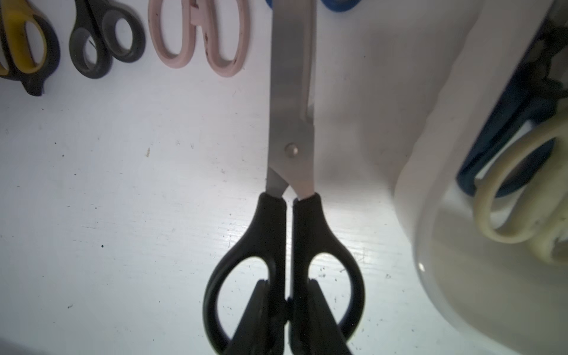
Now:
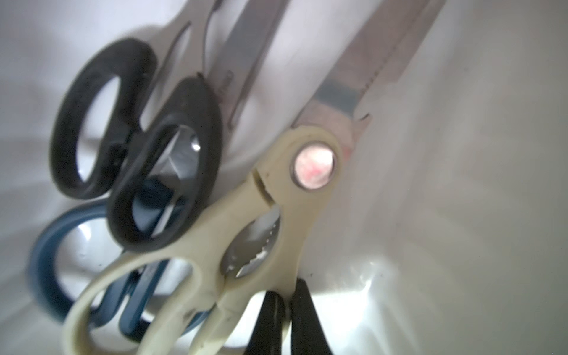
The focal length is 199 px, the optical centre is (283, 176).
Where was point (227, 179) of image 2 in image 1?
out of view
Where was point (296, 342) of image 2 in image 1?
on the gripper
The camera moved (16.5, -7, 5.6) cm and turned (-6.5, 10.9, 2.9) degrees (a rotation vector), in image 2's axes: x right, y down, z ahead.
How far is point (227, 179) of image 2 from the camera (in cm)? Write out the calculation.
In image 1: out of view, so can't triangulate
Estimated depth ≈ 7.3 cm
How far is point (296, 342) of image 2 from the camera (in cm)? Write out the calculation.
In image 1: it moves with the camera, so can't triangulate
Estimated depth ≈ 6.2 cm
